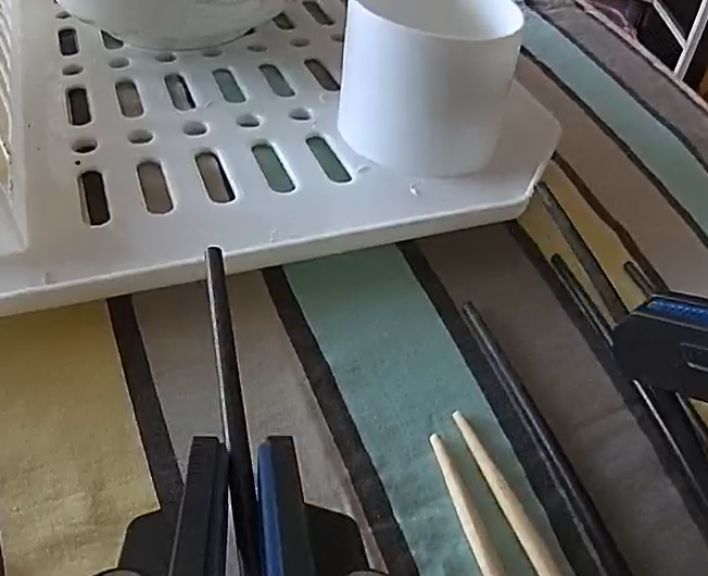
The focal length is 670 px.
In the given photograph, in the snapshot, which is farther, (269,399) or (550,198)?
(550,198)

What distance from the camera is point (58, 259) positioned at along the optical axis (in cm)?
20.1

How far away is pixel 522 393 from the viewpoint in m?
0.21

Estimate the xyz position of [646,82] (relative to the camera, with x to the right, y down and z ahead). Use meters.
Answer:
(0.192, -0.129, 0.387)

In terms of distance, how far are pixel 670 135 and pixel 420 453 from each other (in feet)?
0.87

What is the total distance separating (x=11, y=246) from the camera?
0.643 feet

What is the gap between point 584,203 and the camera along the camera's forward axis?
28.6cm

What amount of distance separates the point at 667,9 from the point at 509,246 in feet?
4.91

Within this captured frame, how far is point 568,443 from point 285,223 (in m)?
0.12

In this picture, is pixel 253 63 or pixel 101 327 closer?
pixel 101 327

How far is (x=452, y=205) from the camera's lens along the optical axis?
0.24 metres

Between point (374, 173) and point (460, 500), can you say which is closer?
point (460, 500)

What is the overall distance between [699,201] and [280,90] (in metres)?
0.22

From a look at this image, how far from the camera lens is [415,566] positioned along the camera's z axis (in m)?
0.17

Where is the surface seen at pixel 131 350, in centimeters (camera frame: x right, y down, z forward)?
(-6.7, 1.9, 19.4)

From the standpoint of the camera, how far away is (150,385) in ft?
0.61

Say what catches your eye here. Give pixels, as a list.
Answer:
- black chopstick [225,350]

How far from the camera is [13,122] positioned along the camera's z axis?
0.23 metres
